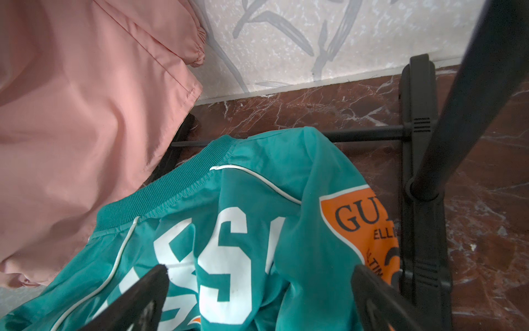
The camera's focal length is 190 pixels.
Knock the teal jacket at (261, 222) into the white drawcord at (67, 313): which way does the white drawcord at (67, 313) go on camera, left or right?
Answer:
left
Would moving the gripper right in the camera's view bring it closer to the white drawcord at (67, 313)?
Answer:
no
